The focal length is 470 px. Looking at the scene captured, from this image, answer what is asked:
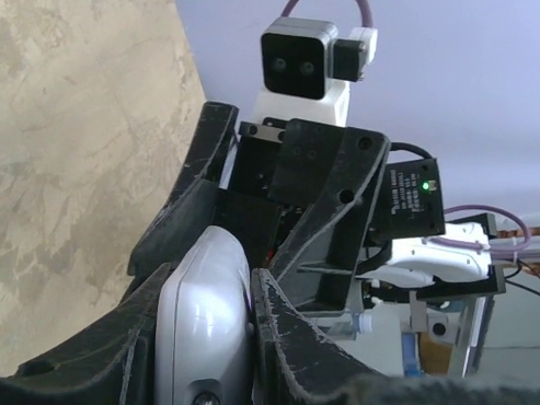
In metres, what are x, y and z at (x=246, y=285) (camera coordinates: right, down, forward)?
(-0.006, 0.022, 0.124)

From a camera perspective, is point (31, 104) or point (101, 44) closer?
point (31, 104)

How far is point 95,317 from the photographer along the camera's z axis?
1.283 ft

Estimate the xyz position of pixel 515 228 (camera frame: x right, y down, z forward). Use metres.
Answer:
(0.419, 0.044, 0.830)

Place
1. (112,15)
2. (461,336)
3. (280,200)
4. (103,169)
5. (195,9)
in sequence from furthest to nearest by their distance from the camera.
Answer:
(461,336) > (195,9) > (112,15) > (103,169) > (280,200)

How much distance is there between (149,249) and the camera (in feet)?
0.717

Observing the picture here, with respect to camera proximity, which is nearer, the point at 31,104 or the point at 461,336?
the point at 31,104

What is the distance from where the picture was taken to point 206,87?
738mm

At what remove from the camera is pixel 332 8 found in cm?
64.6

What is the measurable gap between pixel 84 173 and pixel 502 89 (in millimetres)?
589

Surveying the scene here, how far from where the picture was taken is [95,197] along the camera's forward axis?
0.410 m

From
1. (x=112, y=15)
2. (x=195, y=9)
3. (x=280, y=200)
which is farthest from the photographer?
(x=195, y=9)

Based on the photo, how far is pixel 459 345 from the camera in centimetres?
74.4

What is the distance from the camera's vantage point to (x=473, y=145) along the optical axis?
75.5 cm

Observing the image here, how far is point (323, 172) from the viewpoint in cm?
27.1

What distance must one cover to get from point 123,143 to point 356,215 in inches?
11.32

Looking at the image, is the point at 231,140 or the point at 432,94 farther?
the point at 432,94

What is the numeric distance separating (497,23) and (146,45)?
0.457m

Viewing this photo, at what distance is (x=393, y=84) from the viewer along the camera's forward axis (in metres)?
0.703

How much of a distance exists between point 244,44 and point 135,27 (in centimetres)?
21.9

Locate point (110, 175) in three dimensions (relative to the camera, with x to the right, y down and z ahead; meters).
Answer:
(-0.151, -0.025, 0.433)

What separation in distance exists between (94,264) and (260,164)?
0.196 m

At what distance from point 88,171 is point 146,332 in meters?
0.342
